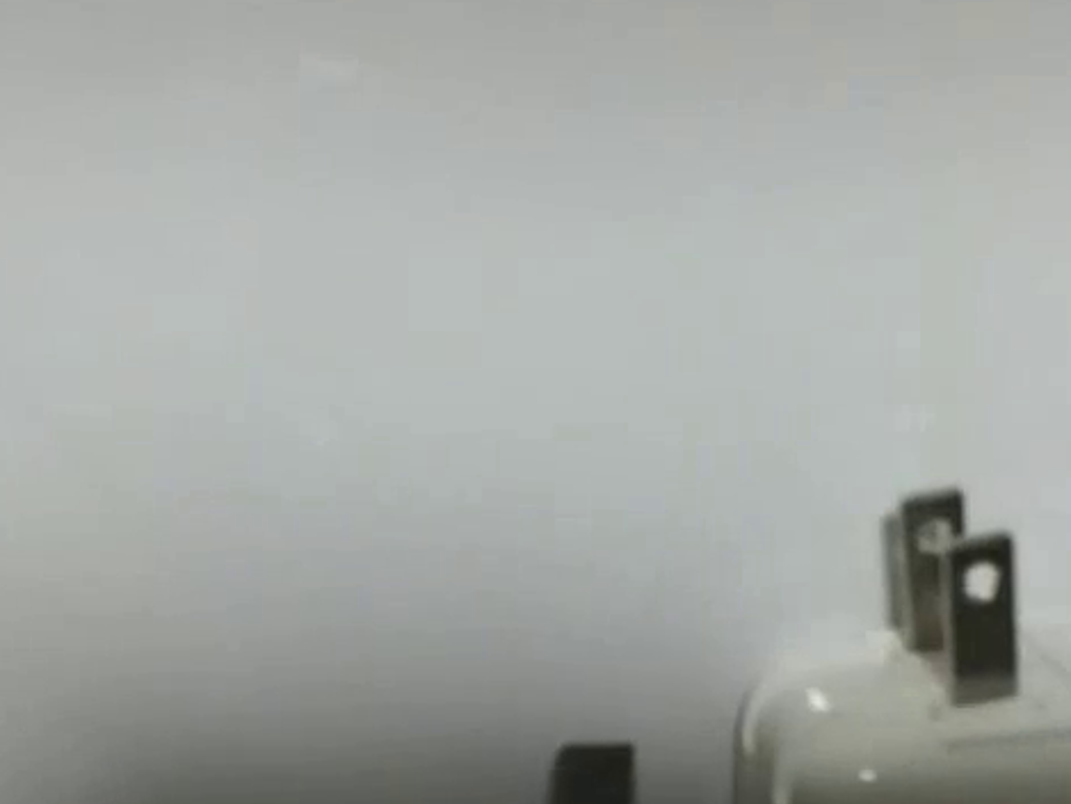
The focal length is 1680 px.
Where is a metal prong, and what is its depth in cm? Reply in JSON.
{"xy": [980, 565], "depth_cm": 15.7}
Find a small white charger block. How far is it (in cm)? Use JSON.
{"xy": [989, 775], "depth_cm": 15.0}
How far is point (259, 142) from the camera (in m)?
0.148
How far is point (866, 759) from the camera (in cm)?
14.8
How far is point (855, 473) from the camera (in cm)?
17.4
